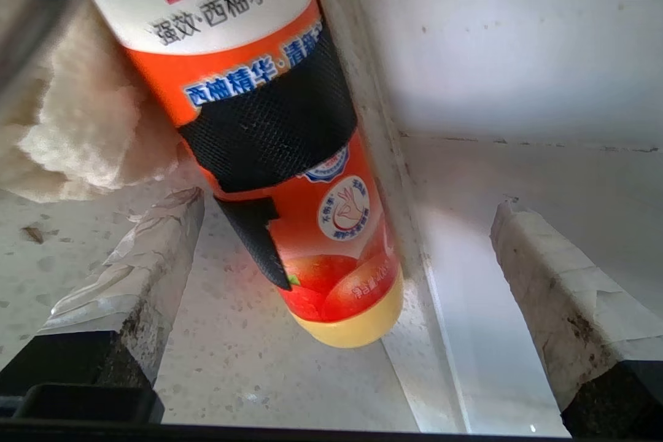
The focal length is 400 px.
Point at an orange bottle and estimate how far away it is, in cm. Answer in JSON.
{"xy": [236, 59], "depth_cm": 9.4}
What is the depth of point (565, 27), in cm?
10.4
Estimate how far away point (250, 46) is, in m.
0.093
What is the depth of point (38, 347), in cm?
7.3
